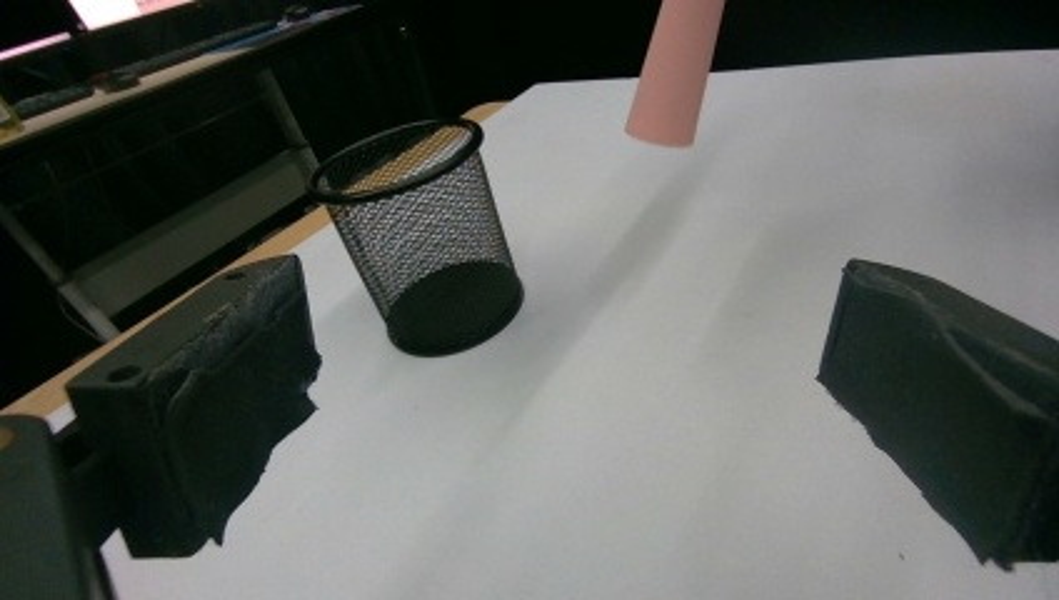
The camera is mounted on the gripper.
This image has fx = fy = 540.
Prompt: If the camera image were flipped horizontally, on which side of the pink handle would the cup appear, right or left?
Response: right

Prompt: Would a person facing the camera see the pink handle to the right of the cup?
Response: no

